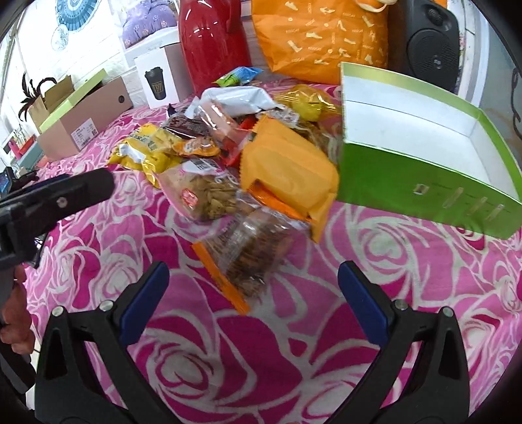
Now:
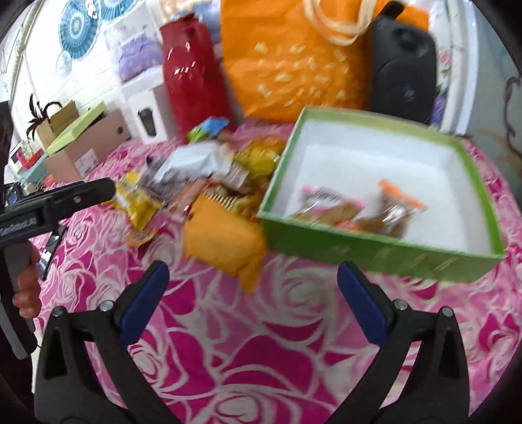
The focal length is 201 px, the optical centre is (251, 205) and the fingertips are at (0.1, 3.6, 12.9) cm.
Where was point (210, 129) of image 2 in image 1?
[242, 76]
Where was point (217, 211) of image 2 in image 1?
[287, 132]
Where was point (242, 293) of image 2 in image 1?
[315, 250]
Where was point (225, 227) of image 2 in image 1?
[299, 151]
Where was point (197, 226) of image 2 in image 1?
[264, 145]
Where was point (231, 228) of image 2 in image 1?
[306, 153]
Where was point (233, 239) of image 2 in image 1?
[310, 166]
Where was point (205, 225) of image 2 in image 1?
[273, 144]
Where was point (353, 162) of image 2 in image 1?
[391, 120]
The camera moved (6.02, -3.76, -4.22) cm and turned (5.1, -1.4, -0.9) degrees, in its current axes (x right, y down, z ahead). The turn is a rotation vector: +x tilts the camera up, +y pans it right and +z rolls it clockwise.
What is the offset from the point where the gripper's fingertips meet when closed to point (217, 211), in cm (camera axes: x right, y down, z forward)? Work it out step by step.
In image 1: (287, 132)
Lens distortion: small
Corrected for the turn = (287, 132) rotated by (-5.1, 1.4, 0.9) degrees = (292, 152)
Disparity in x = 292 − 217 = 75 px
Pixels from centre = 292 − 251 = 41 px
Depth = (focal length × move right − pixels from centre × move ahead) ÷ disparity = (201 × 6.02 − 41 × (-4.22)) ÷ 75 = (1210.02 − (-173.02)) ÷ 75 = 1383.04 ÷ 75 = 18.4 cm
Right of the camera = (x − centre x) × depth ÷ focal length = (217 − 251) × 18.4 ÷ 201 = -3.1 cm
Down from the camera = (y − centre y) × depth ÷ focal length = (211 − 205) × 18.4 ÷ 201 = 0.5 cm
From the fingertips = (right, down, depth) − fingertips = (-3.1, 0.5, 18.4) − (0.1, 3.6, 12.9) = (-3.2, -3.1, 5.5) cm
Is that point where the fingertips would close? no
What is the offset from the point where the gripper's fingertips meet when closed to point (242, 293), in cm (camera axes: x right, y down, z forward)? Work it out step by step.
In image 1: (315, 250)
Lens distortion: small
Corrected for the turn = (315, 250) rotated by (-5.1, 1.4, 0.9) degrees = (321, 271)
Disparity in x = 321 − 242 = 79 px
Pixels from centre = 321 − 251 = 70 px
Depth = (focal length × move right − pixels from centre × move ahead) ÷ disparity = (201 × 6.02 − 70 × (-4.22)) ÷ 79 = (1210.02 − (-295.4)) ÷ 79 = 1505.42 ÷ 79 = 19.1 cm
Right of the camera ≈ -0.9 cm
Down from the camera ≈ 8.9 cm
From the fingertips = (right, down, depth) − fingertips = (-0.9, 8.9, 19.1) − (0.1, 3.6, 12.9) = (-1.0, 5.3, 6.2) cm
Is that point where the fingertips would close? no
